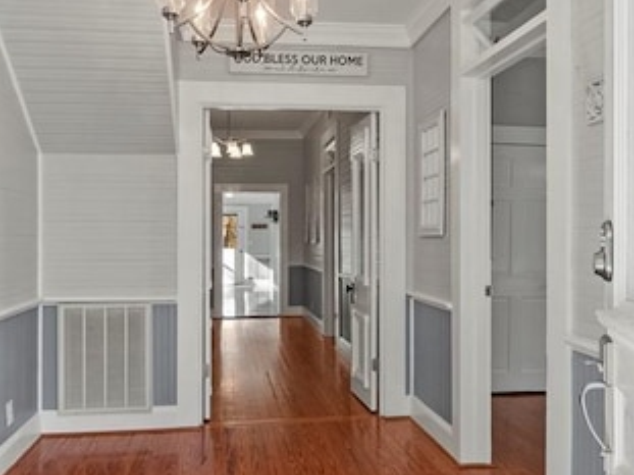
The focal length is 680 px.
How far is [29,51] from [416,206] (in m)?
2.41

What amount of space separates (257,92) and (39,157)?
1391 millimetres

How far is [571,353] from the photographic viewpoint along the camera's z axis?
8.17ft

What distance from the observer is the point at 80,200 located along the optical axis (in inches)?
164

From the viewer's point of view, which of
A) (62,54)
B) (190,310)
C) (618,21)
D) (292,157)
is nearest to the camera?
(618,21)

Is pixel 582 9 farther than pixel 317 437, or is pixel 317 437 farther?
pixel 317 437

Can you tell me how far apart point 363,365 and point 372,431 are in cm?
83

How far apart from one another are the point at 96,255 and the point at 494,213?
9.60ft

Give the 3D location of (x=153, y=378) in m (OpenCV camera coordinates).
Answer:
(-1.02, 0.88, 4.22)

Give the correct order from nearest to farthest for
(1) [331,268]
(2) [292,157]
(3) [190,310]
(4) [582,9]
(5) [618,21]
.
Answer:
(5) [618,21] < (4) [582,9] < (3) [190,310] < (1) [331,268] < (2) [292,157]

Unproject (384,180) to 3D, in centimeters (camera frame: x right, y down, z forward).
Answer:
(44, -37, 449)

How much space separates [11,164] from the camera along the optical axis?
142 inches

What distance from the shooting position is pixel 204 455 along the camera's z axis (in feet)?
12.1

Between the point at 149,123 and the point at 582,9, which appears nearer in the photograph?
the point at 582,9

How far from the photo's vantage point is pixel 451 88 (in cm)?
365

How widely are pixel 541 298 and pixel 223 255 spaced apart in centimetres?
707

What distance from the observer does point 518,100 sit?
523 cm

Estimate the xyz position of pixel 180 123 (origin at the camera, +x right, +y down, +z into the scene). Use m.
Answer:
(-0.85, -0.70, 4.22)

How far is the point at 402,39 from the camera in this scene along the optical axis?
14.6ft

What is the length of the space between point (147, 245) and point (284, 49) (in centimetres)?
149

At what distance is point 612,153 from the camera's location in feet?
4.12

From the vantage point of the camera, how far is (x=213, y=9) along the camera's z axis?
4.05m

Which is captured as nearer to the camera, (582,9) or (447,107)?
(582,9)
